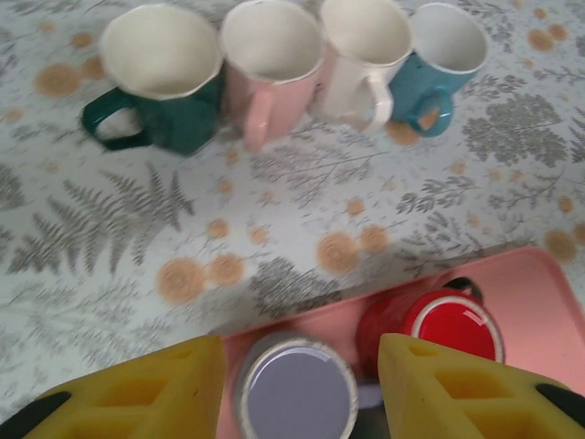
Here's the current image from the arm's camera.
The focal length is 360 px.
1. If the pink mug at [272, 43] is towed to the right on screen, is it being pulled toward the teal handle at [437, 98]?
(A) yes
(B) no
A
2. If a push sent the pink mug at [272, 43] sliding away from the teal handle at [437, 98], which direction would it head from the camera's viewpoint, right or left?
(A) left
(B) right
A
